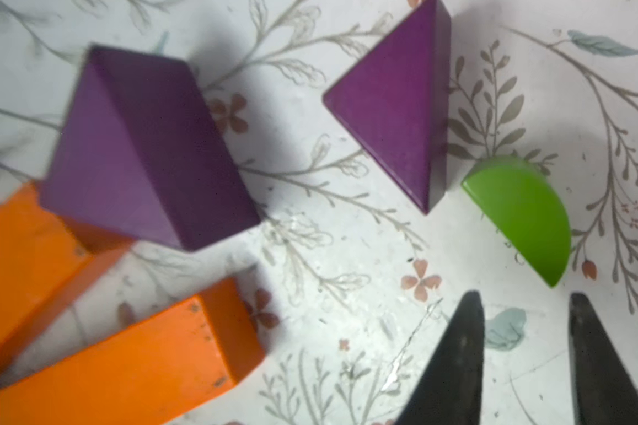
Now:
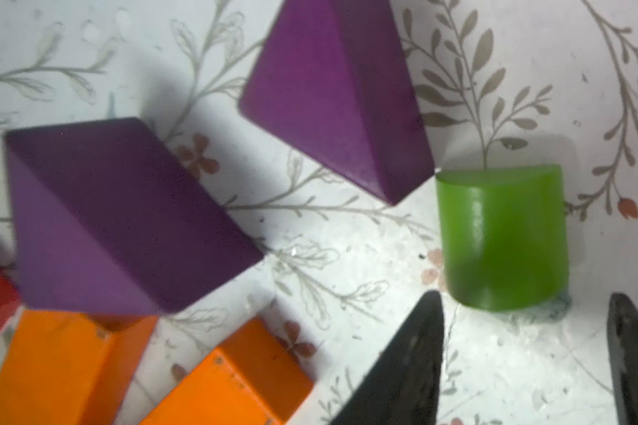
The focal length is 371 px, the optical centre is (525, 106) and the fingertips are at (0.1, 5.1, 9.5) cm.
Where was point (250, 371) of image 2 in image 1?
[218, 326]
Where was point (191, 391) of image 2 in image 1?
[153, 331]
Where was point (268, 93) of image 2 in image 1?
[353, 94]
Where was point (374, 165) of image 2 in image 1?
[423, 178]
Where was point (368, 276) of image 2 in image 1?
[353, 267]
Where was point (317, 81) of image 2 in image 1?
[398, 99]
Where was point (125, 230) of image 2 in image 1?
[161, 163]
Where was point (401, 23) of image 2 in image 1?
[453, 66]
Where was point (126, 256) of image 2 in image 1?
[159, 187]
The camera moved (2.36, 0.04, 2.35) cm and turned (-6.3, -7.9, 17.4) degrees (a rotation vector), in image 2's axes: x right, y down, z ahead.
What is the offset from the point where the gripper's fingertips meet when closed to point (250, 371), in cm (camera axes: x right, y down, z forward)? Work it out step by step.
Same point in image 1: (218, 326)
Lens distortion: small
With the camera's turn undone = (218, 326) rotated by (6.3, 7.9, -17.4) degrees = (371, 321)
Parallax in x = 371 - 250 = 121 px
Pixels from centre = 371 - 525 = -154 px
Depth = (focal length * move right - pixels from centre * move ahead) / parallax = (371 * 2.36 - (-154) * 2.35) / 121 = (875.56 - (-361.9)) / 121 = 1237.46 / 121 = 10.2 cm
Right of the camera ~ -7.6 cm
Down from the camera ~ 6.8 cm
Offset = (right, down, depth) - fingertips = (-7.6, 6.8, 10.2) - (0.1, 5.1, 9.5) = (-7.7, 1.7, 0.7) cm
Between the fingers? no
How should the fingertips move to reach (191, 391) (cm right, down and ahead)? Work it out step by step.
Same point in image 1: (153, 331)
Lens distortion: small
With the camera's turn undone = (153, 331) rotated by (6.3, 7.9, -17.4) degrees = (324, 336)
Parallax in x = 324 - 191 = 133 px
Pixels from centre = 324 - 525 = -201 px
Depth = (focal length * move right - pixels from centre * move ahead) / parallax = (371 * 2.36 - (-201) * 2.35) / 133 = (875.56 - (-472.35)) / 133 = 1347.91 / 133 = 10.1 cm
Right of the camera ~ -9.1 cm
Down from the camera ~ 7.2 cm
Offset = (right, down, depth) - fingertips = (-9.1, 7.2, 10.1) - (0.1, 5.1, 9.5) = (-9.2, 2.1, 0.6) cm
Between the fingers? no
